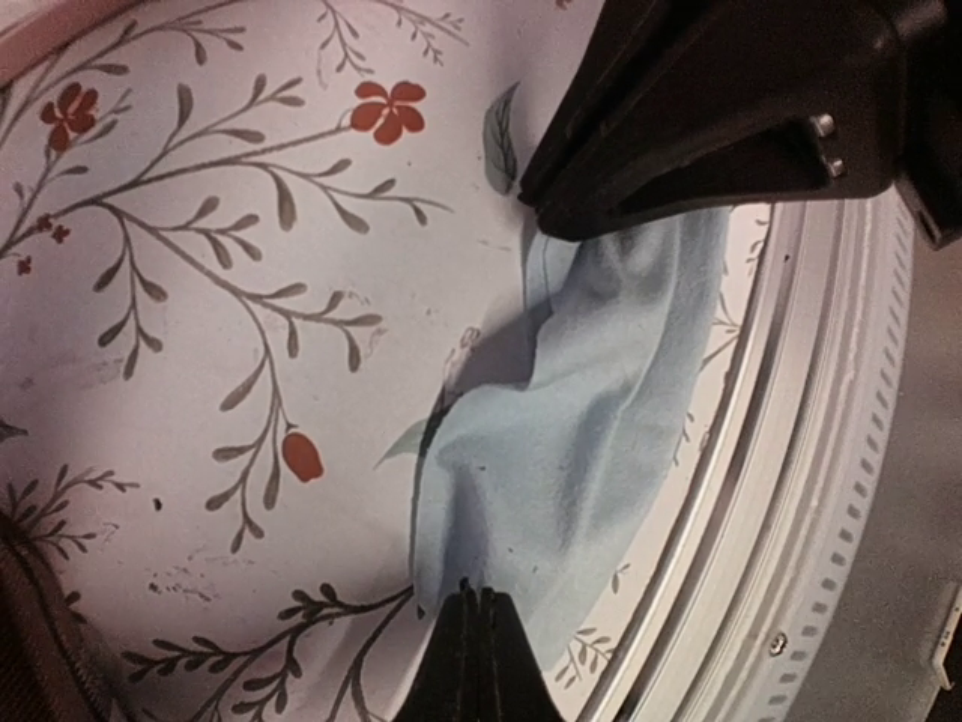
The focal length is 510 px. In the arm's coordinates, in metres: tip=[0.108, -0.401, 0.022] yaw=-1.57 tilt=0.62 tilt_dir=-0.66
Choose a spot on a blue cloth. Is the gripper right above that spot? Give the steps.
Blue cloth: at (546, 470)
Where the gripper would land: (454, 588)
Offset right in the picture ≈ 0.021 m
Offset up in the picture ≈ 0.026 m
Picture right, in the arm's axes = (cos(yaw), sin(yaw)) = (cos(-1.57), sin(-1.57)) = (0.001, -1.000)
Picture up, in the arm's axes = (-sin(yaw), cos(yaw)) = (1.000, 0.001)
Move = offset right × picture right + offset up × picture up = 0.021 × (0.001, -1.000) + 0.026 × (1.000, 0.001) = (0.026, -0.021) m
New position = tip + move = (0.108, -0.401) + (0.026, -0.021) = (0.134, -0.422) m
Distance to move = √(0.026² + (-0.021)²) = 0.033 m
Lined up (within 0.02 m)? 0.033 ≥ 0.02, so no
